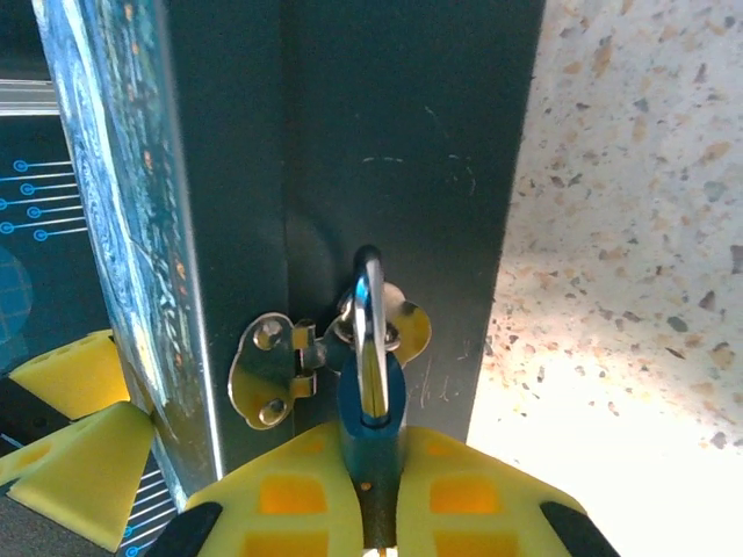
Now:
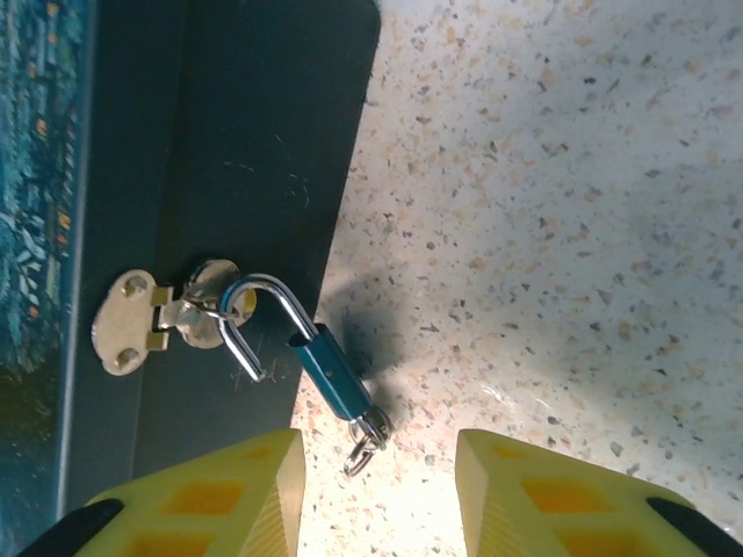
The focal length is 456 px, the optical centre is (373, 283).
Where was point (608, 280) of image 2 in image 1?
out of view
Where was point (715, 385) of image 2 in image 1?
out of view
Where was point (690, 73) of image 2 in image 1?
out of view
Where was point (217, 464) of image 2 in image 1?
on the gripper
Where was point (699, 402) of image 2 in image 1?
out of view
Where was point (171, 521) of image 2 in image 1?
on the gripper
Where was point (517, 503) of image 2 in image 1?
on the gripper
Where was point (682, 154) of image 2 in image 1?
out of view
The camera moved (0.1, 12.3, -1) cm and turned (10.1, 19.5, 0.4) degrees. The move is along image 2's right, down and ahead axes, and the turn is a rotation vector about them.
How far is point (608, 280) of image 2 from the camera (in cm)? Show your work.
In image 1: out of view, so can't triangulate
Estimated depth ≈ 9.9 cm
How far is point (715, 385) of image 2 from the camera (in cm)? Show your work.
In image 1: out of view, so can't triangulate
Estimated depth ≈ 9.1 cm
